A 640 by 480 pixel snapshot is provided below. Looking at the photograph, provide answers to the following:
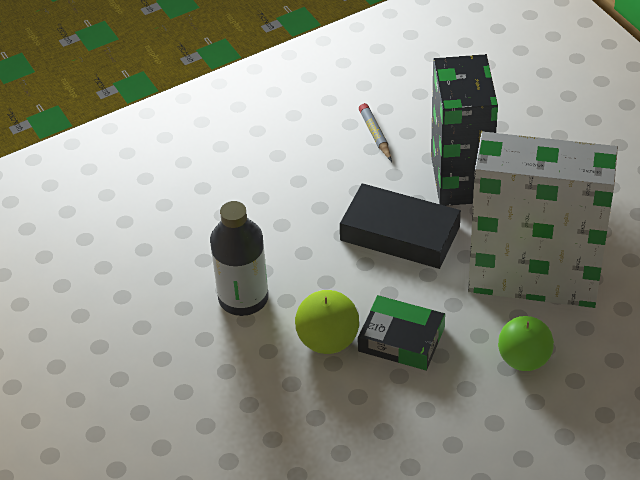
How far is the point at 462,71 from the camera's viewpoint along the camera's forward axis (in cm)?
181.8

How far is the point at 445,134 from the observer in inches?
71.09

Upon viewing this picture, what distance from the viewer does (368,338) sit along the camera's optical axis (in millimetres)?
1727

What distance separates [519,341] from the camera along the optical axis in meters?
1.684

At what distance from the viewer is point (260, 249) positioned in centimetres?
173.1

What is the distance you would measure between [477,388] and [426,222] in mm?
237

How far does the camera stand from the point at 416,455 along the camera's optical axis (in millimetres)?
1651

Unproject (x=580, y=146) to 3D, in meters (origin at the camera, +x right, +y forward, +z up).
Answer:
(0.290, 1.664, 0.104)

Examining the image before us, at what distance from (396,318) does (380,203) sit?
0.182 metres

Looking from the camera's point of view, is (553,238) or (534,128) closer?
(553,238)

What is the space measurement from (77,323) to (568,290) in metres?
0.588

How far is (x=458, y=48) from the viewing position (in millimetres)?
2102

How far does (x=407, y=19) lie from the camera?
2.148m

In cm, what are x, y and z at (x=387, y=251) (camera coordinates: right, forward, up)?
(8.3, 184.5, -1.4)

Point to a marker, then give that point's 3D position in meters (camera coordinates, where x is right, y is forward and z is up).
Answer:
(375, 129), at (0.074, 1.979, 0.146)

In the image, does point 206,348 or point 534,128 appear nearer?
point 206,348

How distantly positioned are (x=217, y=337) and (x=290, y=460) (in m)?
0.197

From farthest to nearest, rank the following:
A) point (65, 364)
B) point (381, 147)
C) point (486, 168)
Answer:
1. point (381, 147)
2. point (65, 364)
3. point (486, 168)
